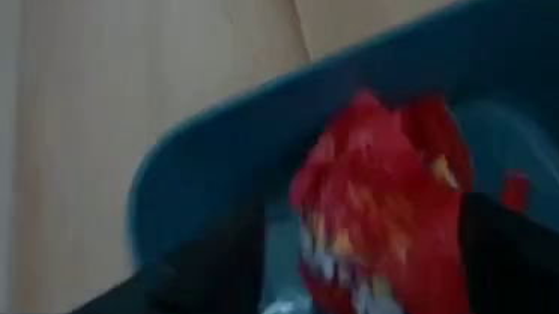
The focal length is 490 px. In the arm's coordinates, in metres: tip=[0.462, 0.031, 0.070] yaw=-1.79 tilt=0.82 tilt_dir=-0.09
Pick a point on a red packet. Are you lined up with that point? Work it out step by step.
Red packet: pixel (385, 232)
Spot straight below the gripper: (358, 246)
Gap right in the image: about 0.008 m
Gap up in the image: about 0.004 m
Image right, in the arm's axes = (cos(yaw), sin(yaw)) = (cos(-1.79), sin(-1.79)) = (-0.217, -0.976)
Image up, in the arm's axes = (-sin(yaw), cos(yaw)) = (0.976, -0.217)
Move = gap right * image right + gap up * image up = 0.008 * (-0.217, -0.976) + 0.004 * (0.976, -0.217) = (0.002, -0.009) m
Goal = tip + move = (0.462, 0.031) + (0.002, -0.009) = (0.464, 0.022) m
Length of the move = sqrt(0.002^2 + (-0.009)^2) = 0.009 m
Lined up (within 0.02 m)? 0.009 < 0.02, so yes
